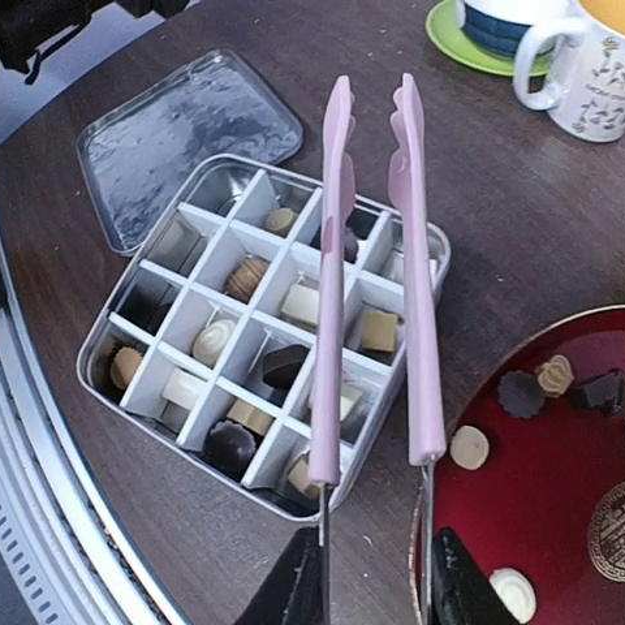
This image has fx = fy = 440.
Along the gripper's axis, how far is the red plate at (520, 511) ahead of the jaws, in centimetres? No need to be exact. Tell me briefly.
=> 11 cm.
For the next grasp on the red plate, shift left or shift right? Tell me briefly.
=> Right, I think.
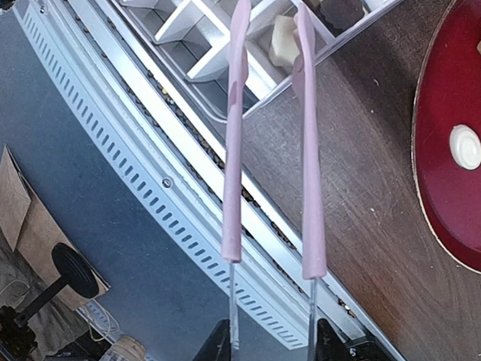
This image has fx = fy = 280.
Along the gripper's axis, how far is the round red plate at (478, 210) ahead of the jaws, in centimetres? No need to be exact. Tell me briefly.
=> 12 cm.
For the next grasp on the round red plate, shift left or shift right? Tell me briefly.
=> Right, I think.
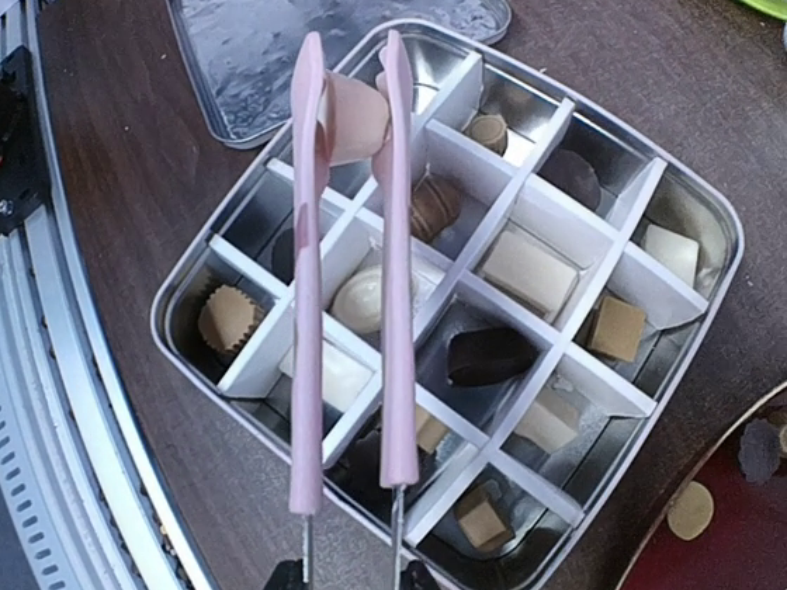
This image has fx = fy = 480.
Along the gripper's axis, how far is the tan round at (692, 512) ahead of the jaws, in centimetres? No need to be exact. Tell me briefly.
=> 5 cm.
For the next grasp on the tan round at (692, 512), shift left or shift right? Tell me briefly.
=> Right, I think.
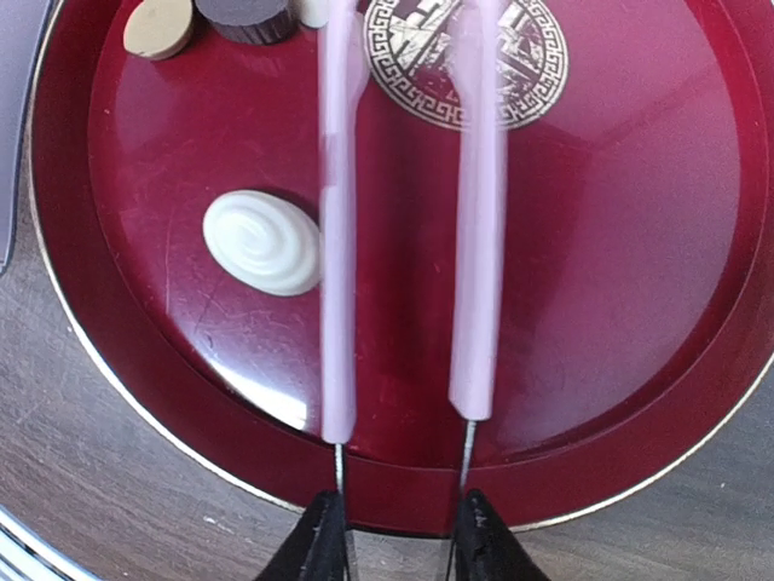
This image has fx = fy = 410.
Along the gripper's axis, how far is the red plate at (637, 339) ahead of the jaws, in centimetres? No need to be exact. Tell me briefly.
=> 4 cm.
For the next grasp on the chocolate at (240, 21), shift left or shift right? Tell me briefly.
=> Left, I think.
